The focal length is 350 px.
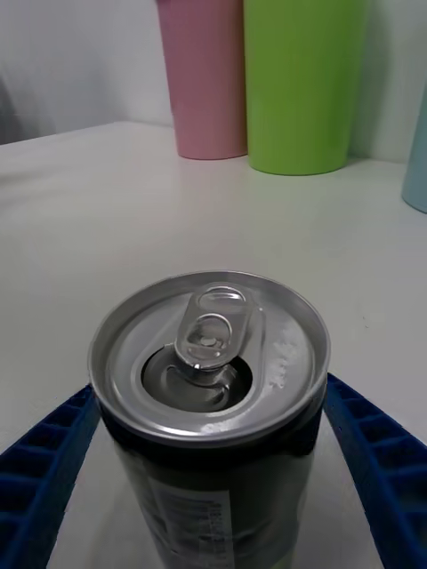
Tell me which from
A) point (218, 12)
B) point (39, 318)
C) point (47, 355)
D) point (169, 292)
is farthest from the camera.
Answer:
point (218, 12)

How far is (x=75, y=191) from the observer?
1.623 ft

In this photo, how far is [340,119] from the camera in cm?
45.2

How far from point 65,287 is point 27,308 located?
0.034 metres

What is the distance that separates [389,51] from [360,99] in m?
0.063

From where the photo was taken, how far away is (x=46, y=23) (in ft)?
3.352

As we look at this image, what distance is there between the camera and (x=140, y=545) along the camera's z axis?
0.131m

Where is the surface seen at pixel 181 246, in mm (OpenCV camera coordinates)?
(-26, -38, 332)

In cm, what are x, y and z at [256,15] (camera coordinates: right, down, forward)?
(5.5, -31.9, 40.5)

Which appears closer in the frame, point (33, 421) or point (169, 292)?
point (169, 292)

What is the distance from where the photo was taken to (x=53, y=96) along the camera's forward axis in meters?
1.186

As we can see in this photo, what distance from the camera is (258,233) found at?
0.345 meters

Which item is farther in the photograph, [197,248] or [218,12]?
[218,12]

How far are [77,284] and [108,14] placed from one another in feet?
2.757

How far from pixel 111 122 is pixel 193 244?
2.775 feet

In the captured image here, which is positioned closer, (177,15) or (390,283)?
(390,283)

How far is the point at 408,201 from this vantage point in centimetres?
37.5

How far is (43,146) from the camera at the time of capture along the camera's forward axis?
78.5cm

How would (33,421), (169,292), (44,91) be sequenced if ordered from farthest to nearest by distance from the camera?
(44,91), (33,421), (169,292)

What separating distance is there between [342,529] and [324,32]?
0.465m

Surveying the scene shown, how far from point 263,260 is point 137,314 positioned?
0.223 meters

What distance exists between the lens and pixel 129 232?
1.204 ft

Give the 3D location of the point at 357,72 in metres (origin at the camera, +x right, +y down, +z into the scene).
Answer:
(0.186, -0.272, 0.436)
